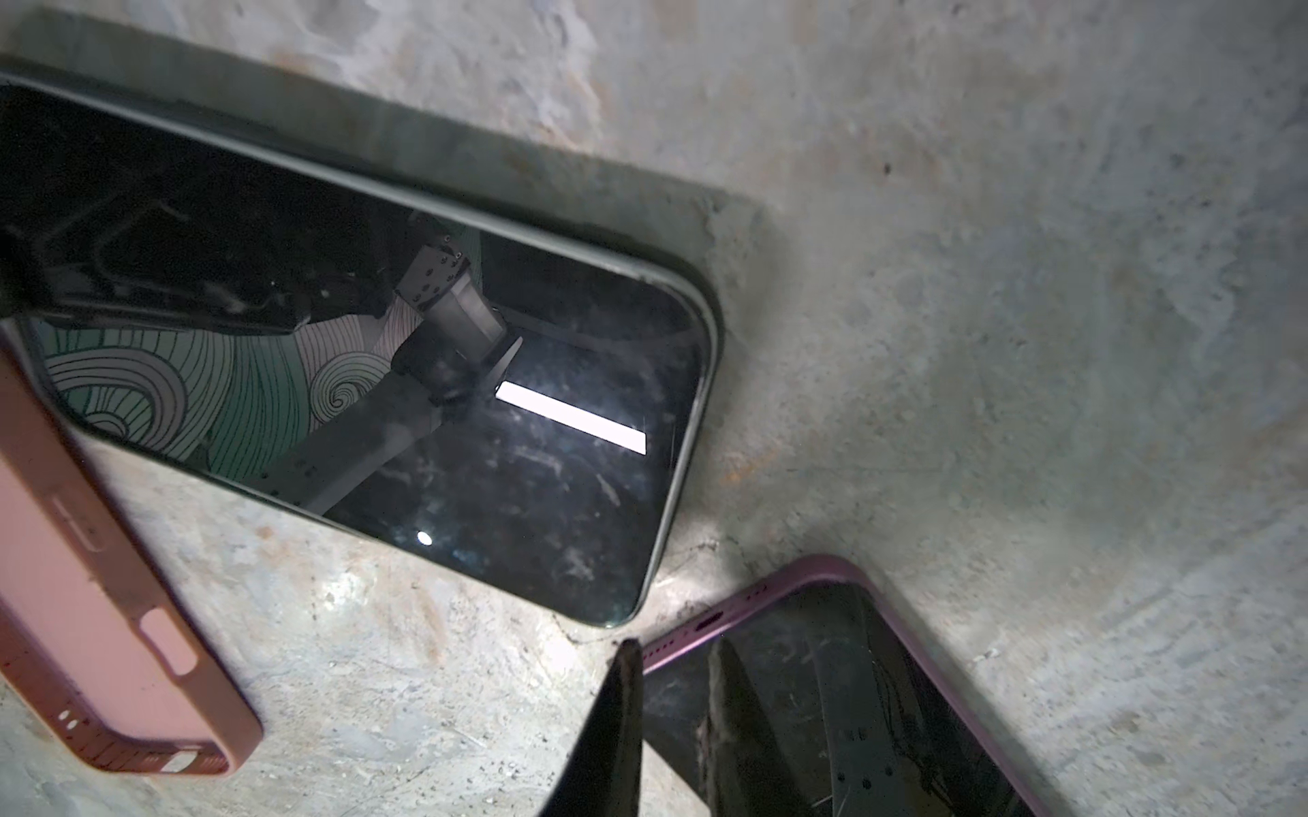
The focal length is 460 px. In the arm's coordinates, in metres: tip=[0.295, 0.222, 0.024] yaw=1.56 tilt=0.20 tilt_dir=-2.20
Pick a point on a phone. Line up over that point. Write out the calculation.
Phone: pixel (470, 440)
Where the gripper would land: (680, 593)
Offset right in the image ≈ -0.044 m
Offset up in the image ≈ 0.039 m
Image right, in the arm's axes = (cos(yaw), sin(yaw)) = (cos(1.56), sin(1.56)) = (0.011, 1.000)
Image up, in the arm's axes = (-sin(yaw), cos(yaw)) = (-1.000, 0.011)
Move = offset right × image right + offset up × image up = -0.044 × (0.011, 1.000) + 0.039 × (-1.000, 0.011) = (-0.039, -0.044) m
New position = tip + move = (0.295, 0.222) + (-0.039, -0.044) = (0.256, 0.178) m
Length of the move = √((-0.039)² + (-0.044)²) = 0.059 m
Lined up before the move (within 0.02 m)? 0.059 ≥ 0.02, so no
